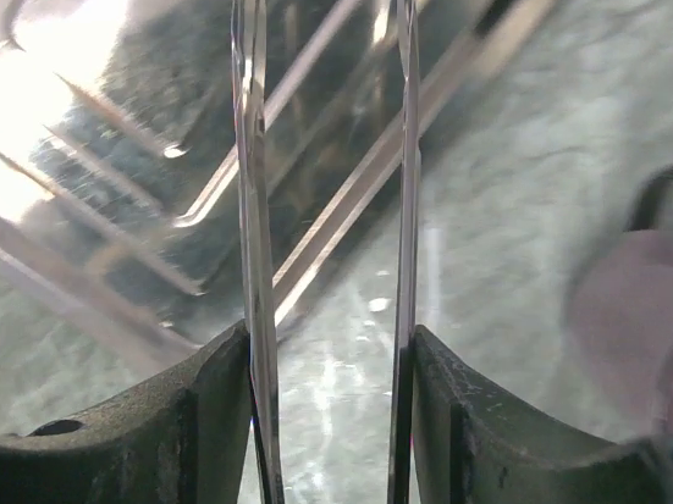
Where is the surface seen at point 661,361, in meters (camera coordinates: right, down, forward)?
(0.103, 0.035, 0.161)

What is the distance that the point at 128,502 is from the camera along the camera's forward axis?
63 millimetres

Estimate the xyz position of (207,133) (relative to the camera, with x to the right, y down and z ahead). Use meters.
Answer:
(-0.056, -0.051, 0.233)

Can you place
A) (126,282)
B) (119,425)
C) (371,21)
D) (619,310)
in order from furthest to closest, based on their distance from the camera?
(126,282) → (371,21) → (619,310) → (119,425)

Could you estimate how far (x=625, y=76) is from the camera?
8.80 inches

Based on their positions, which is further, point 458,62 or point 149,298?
point 149,298

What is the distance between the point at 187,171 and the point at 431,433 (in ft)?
0.570

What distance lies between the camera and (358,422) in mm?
260

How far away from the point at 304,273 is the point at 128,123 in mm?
100

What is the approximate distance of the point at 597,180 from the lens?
0.233m

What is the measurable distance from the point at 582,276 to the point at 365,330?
0.104 m

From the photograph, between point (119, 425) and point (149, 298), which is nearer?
point (119, 425)

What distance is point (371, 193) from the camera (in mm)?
235

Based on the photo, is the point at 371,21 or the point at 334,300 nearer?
the point at 371,21

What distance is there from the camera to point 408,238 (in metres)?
0.240

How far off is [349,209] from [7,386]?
19.0cm

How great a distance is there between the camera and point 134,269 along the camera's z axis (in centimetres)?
24.6

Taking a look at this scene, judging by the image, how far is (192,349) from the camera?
25.2 centimetres

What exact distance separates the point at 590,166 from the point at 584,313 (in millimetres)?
65

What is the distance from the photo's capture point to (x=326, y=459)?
0.870ft

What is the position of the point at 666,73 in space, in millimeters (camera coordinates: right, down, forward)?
(142, -77, 223)

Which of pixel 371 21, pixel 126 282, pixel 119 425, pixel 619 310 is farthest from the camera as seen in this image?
pixel 126 282

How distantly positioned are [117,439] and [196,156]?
0.182m
